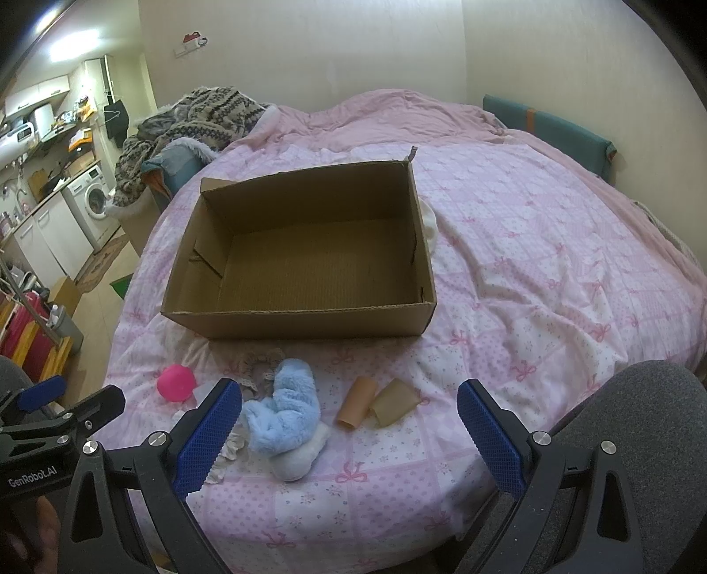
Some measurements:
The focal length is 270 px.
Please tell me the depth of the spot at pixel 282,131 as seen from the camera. ~1016 mm
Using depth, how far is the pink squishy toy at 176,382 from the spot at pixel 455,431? ~288 mm
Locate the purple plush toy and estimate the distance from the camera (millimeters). Not in frame
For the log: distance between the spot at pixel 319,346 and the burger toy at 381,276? Not in the image
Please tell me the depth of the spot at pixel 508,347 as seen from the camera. ~261 mm
